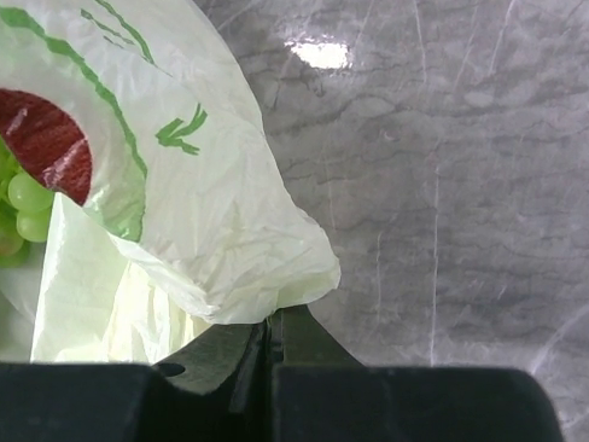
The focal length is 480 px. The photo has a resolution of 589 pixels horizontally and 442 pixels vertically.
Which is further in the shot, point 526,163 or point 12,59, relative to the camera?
point 526,163

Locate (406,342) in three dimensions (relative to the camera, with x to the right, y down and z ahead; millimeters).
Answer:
(47, 51, 200)

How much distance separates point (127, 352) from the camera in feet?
0.55

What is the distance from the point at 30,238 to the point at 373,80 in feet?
0.55

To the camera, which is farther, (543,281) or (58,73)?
(543,281)

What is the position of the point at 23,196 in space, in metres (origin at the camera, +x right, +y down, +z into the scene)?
(-0.117, -0.011, 0.203)

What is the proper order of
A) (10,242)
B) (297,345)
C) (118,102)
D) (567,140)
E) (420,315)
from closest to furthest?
(297,345)
(118,102)
(567,140)
(420,315)
(10,242)

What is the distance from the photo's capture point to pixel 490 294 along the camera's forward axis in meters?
0.19

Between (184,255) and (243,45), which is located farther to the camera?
(243,45)

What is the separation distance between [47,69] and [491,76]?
145 mm

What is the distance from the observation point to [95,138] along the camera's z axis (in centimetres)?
10.7

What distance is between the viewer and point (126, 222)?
0.11m

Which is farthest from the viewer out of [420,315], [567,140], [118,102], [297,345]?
[420,315]

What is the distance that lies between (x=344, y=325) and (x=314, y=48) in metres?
0.12

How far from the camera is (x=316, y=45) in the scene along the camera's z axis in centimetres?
18.9

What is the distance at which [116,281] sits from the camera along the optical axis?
0.572 feet

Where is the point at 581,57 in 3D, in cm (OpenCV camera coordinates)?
(9.9, -5.7, 16.3)

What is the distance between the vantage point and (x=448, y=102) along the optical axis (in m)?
0.18

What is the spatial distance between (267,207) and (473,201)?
92 millimetres

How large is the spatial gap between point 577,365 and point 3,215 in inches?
10.14

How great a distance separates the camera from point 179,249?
11.7cm

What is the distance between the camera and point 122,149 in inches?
4.33
